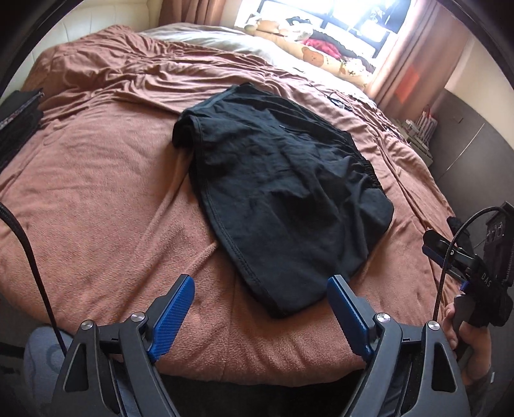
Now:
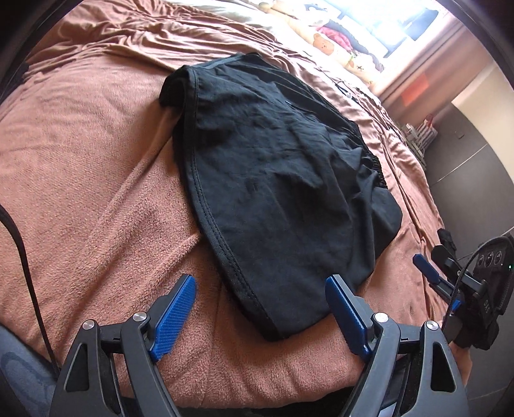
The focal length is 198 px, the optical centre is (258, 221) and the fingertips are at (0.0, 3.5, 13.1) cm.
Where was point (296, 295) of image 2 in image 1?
[294, 281]
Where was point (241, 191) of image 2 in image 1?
[246, 209]
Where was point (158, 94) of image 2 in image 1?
[171, 137]
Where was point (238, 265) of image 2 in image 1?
[245, 260]
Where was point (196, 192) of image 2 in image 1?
[212, 213]
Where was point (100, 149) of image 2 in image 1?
[132, 187]
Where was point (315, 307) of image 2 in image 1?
[312, 291]
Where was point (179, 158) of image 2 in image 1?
[196, 189]
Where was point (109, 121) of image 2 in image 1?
[135, 164]
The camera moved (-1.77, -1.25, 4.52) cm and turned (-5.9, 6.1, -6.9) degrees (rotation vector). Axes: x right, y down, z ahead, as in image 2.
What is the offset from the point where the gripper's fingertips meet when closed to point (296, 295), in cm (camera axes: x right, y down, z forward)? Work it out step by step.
Same point in image 1: (294, 281)
Lens distortion: small
Without the rotation = (294, 281) rotated by (5.9, -6.1, 6.9) degrees = (266, 261)
Parallax in y = 261 − 295 = -34 px
Pixels from centre = 261 − 221 = 40 px
Depth = (focal length × move down − pixels from centre × move ahead) / parallax = (198 × (-1.25) − 40 × 4.52) / (-34) = (-247.5 − 180.8) / (-34) = -428.3 / (-34) = 12.6 cm
Right of the camera ≈ 2.6 cm
Down from the camera ≈ 5.0 cm
Offset = (right, down, depth) − fingertips = (2.6, 5.0, 12.6) − (0.0, 3.5, 13.1) = (2.6, 1.5, -0.5) cm
Would closing now pinch that exact spot? maybe
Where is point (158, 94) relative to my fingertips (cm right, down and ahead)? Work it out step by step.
Same point in image 1: (171, 137)
Lens distortion: too large to triangulate
Depth ≈ 18.0 cm
Right of the camera ≈ -12.1 cm
Down from the camera ≈ -15.5 cm
Offset = (right, down, depth) − fingertips = (-12.1, -15.5, 18.0) − (0.0, 3.5, 13.1) = (-12.1, -19.0, 4.9) cm
Would closing now pinch that exact spot? no
